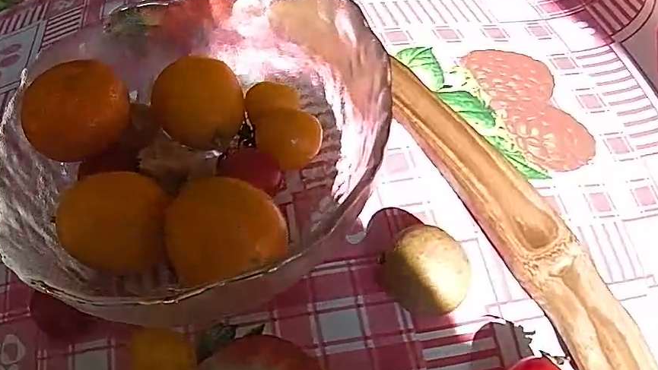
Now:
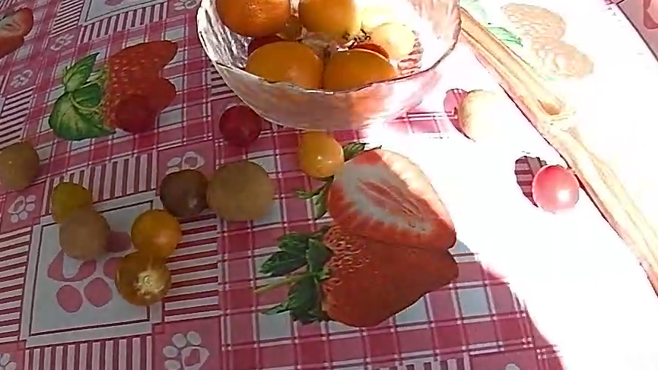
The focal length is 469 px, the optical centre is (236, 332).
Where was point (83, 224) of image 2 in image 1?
out of view
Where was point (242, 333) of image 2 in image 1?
out of view
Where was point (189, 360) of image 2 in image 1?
out of view
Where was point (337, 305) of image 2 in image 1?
out of view
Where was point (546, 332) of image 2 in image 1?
out of view
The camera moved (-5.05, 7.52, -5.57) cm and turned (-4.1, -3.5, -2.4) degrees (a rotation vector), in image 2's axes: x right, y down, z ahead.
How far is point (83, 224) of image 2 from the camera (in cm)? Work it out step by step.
Same point in image 1: out of view, so can't triangulate
Depth by eye ≈ 19.6 cm
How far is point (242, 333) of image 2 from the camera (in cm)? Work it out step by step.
Same point in image 1: out of view, so can't triangulate
Depth by eye ≈ 18.7 cm
